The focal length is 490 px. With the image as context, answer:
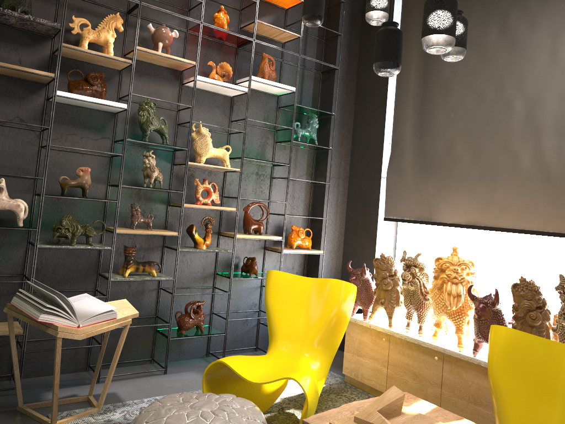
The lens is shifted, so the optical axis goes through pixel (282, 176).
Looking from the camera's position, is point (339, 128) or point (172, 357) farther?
point (339, 128)

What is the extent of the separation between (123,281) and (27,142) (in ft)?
3.86

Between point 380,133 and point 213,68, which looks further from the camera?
point 380,133

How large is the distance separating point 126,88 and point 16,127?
2.74ft

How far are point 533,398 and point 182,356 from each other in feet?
9.31

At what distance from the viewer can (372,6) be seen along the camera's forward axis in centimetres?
254

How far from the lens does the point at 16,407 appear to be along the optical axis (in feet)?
9.63

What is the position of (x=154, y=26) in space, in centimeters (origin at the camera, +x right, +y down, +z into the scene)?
(-103, -121, 393)

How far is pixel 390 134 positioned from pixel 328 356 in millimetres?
2278

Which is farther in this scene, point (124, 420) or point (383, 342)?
point (383, 342)

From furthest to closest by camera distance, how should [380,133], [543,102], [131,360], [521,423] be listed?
[380,133], [131,360], [543,102], [521,423]

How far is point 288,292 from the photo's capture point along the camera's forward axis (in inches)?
132

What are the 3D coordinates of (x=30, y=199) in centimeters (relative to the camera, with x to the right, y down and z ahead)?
(-176, 16, 340)

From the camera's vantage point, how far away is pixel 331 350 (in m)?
3.21

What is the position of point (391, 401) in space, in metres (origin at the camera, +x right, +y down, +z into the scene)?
(0.55, 1.14, 2.47)

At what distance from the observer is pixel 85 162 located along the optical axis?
11.9 feet

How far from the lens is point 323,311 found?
3199 mm

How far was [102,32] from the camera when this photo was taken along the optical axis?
3513 millimetres

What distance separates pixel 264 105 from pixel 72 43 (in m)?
1.71

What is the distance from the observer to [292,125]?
4.75m

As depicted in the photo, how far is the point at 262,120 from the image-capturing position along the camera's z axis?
4.54m

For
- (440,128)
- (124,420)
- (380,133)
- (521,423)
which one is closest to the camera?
(521,423)

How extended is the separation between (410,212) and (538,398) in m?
2.35
